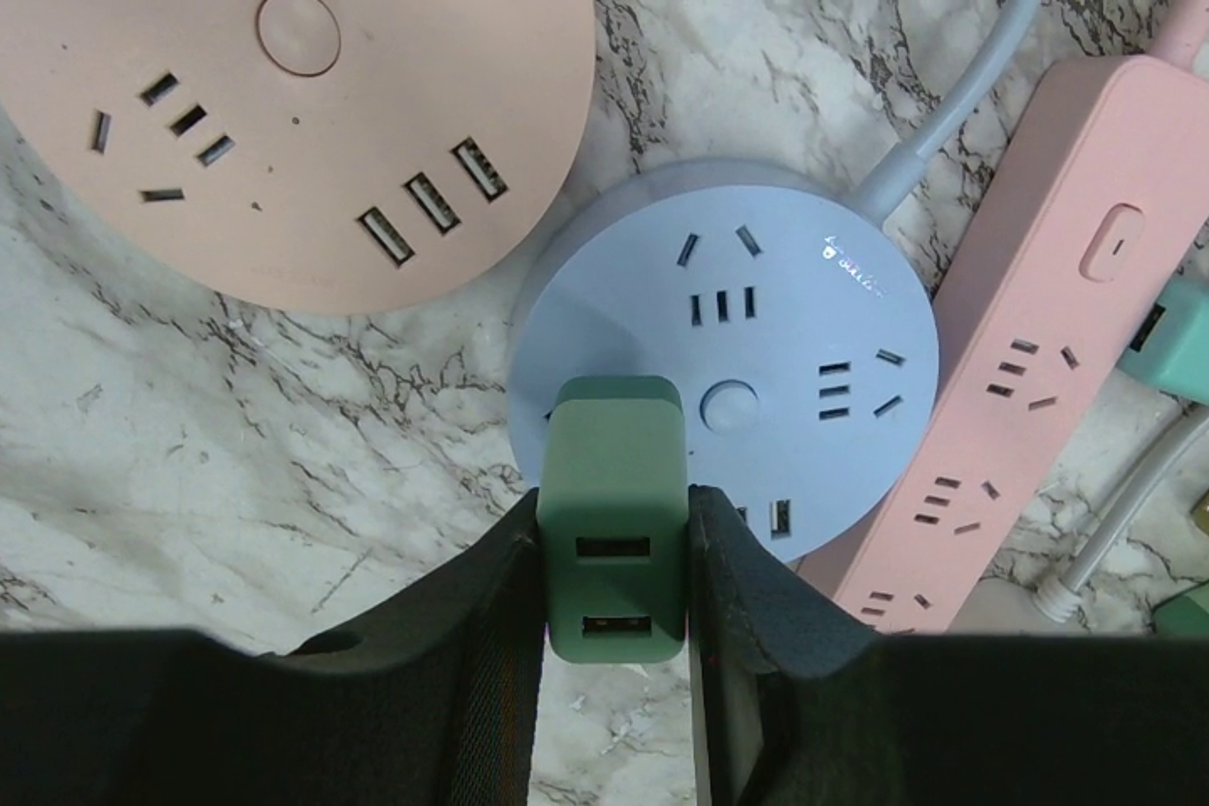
**In normalised coordinates running from -1 at the left edge to +1 at the right edge, is the long pink power strip at (1132,141)'s horizontal coordinate negative or positive? Format: JSON**
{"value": "positive"}

**Horizontally speaking, is the green plug at (612,502) between the long pink power strip at (1132,141) and the left edge of the image? Format: JSON**
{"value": "yes"}

**Cutting away the image from the top down, is the blue round socket hub at (721,284) gone before the green plug at (612,502)? Format: JSON**
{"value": "yes"}

